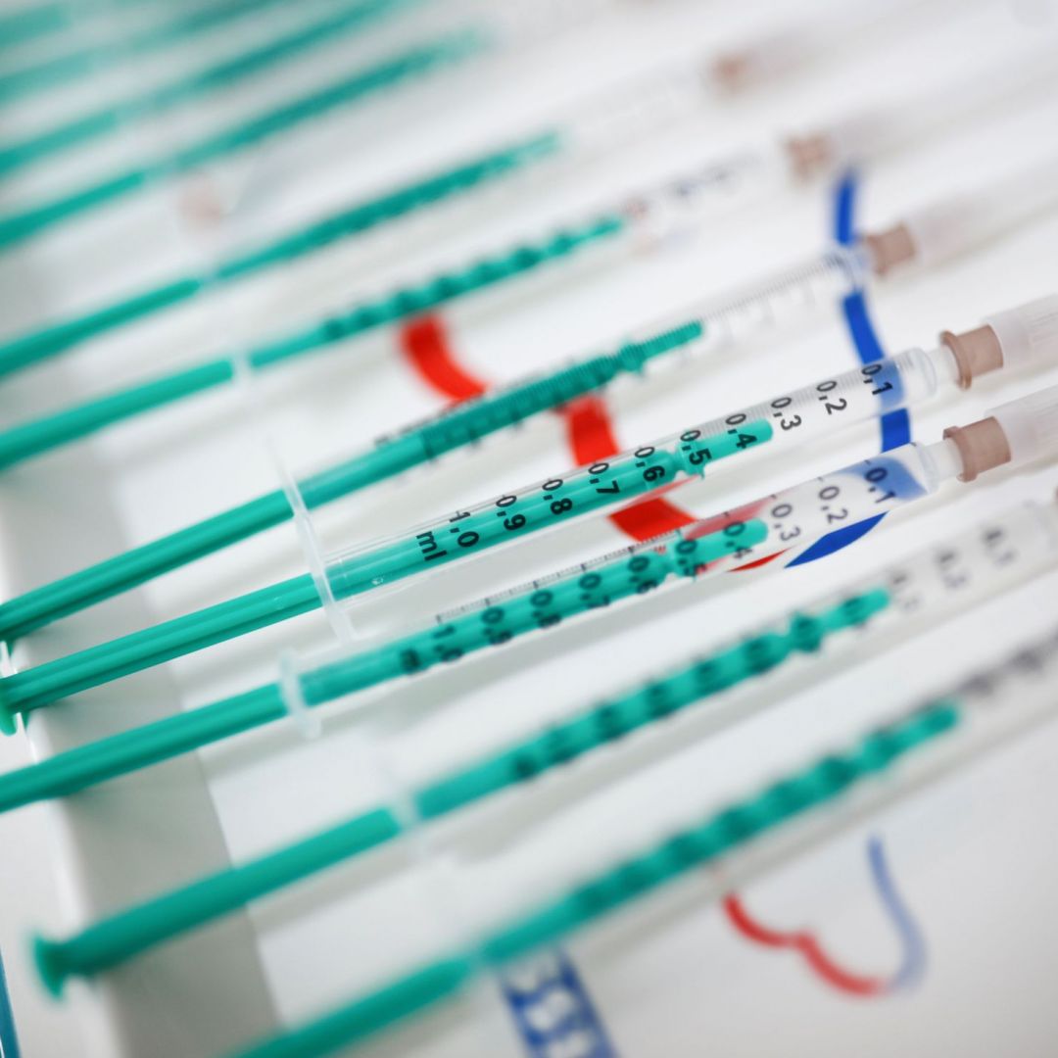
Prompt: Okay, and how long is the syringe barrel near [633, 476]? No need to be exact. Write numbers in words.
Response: Eight centimetres

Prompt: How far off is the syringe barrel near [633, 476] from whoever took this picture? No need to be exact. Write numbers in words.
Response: Eighteen centimetres

